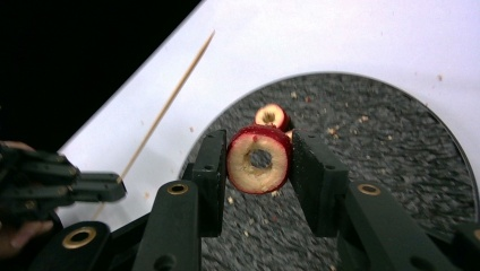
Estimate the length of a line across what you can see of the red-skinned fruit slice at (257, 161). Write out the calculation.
Physical size ≈ 3.0 cm
Opposite edges: (254, 193), (262, 125)
Size in pixels = sqrt((262 - 254)^2 + (193 - 125)^2) = 68 px
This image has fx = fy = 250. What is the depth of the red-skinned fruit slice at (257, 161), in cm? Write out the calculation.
Distance = focal length * physical size / size in pixels = 250 * 3.0 / 68 = 11.0 cm
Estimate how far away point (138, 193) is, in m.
0.28
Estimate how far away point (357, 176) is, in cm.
16.7
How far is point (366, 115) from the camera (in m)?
0.18
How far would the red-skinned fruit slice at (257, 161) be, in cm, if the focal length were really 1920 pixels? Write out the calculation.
Distance = focal length * physical size / size in pixels = 1920 * 3.0 / 68 = 84.7 cm
